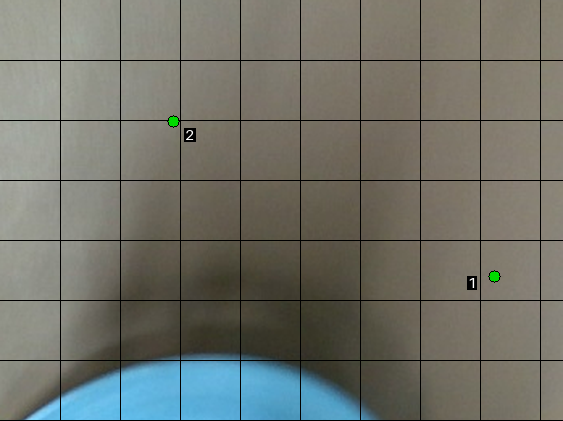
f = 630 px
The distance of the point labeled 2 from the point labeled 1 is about 16 cm.
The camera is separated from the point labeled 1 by 28 cm.
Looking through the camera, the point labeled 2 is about 25 cm away.
